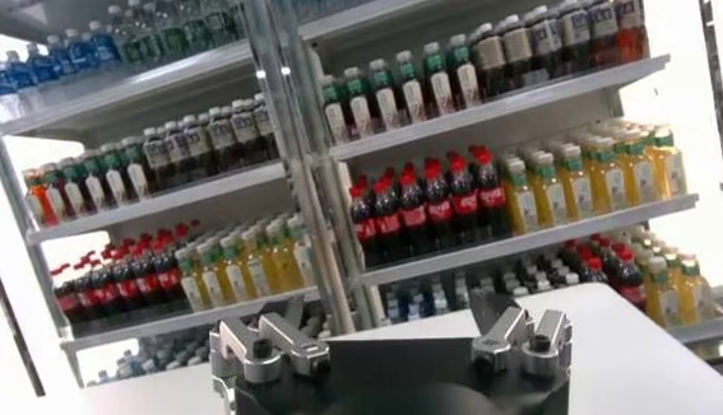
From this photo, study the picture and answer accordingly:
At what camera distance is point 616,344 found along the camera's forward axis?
16.99 inches

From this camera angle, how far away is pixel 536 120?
4.476ft

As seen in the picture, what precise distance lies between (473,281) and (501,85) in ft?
1.894

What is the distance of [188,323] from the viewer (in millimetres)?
1269

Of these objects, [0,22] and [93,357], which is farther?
[93,357]

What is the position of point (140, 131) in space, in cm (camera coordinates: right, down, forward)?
(-81.7, -28.1, 159.5)

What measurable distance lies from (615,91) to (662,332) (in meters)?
1.144

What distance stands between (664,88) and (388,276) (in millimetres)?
1061

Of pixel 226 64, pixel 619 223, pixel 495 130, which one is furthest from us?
pixel 495 130

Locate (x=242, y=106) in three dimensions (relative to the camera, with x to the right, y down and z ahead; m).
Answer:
(-0.335, -0.287, 1.215)

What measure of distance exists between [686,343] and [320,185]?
1003mm

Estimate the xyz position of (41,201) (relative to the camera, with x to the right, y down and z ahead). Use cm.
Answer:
(-99.0, -1.8, 133.7)

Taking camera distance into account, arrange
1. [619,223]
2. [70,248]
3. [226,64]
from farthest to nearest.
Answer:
1. [70,248]
2. [226,64]
3. [619,223]

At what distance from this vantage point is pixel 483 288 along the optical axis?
48.51 inches

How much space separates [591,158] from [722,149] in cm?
26.6

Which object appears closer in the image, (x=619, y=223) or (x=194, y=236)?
(x=619, y=223)

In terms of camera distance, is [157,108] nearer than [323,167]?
No

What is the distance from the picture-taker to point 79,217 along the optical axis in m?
1.328

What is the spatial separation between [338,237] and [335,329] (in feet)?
0.789

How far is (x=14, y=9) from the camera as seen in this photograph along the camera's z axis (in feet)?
4.786

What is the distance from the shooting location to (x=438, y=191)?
1.125 metres

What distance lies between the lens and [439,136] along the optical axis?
139.0 cm

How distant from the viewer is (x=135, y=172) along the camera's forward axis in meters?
1.273
